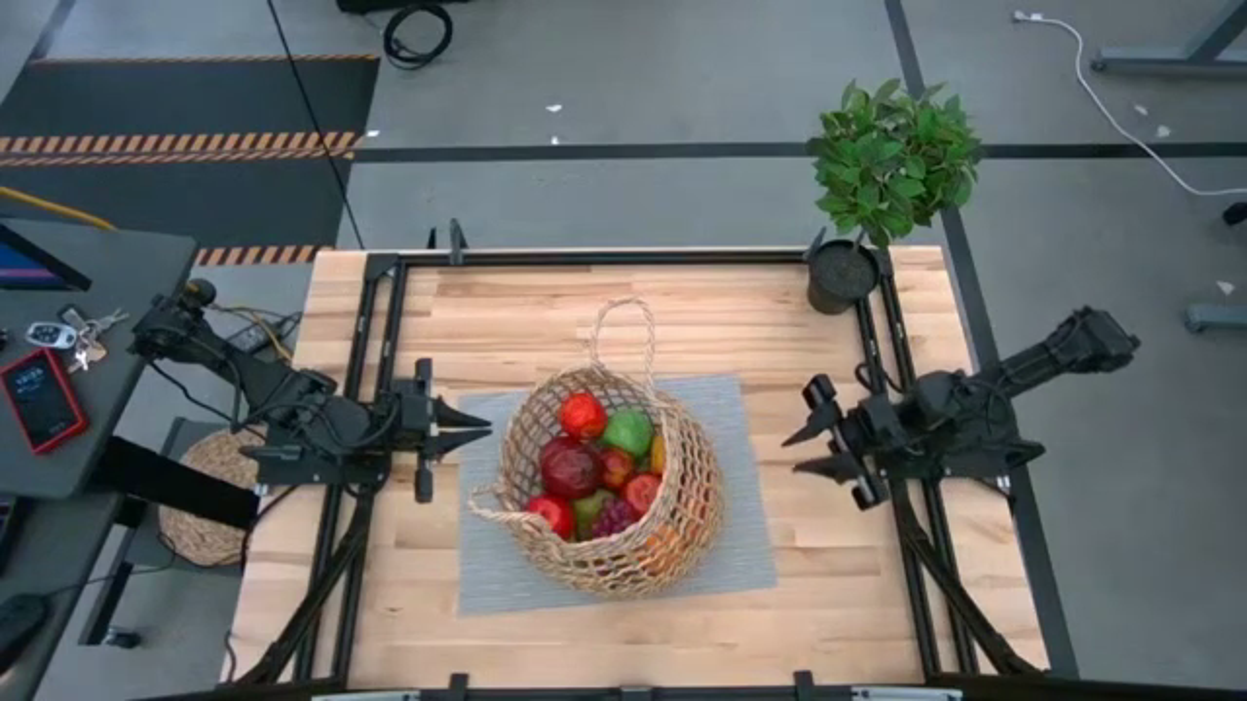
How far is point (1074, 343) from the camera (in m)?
0.82
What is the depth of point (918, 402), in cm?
77.7
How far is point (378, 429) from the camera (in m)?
0.76
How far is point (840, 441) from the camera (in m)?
0.82
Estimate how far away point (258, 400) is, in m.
0.73
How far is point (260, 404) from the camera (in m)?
0.73
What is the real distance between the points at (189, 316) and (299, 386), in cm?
18.3
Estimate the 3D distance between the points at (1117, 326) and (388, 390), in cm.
97.6
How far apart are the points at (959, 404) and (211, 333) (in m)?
0.93
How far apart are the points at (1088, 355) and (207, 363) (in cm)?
111.8
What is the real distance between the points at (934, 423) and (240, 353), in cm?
87.1
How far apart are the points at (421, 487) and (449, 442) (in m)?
0.07
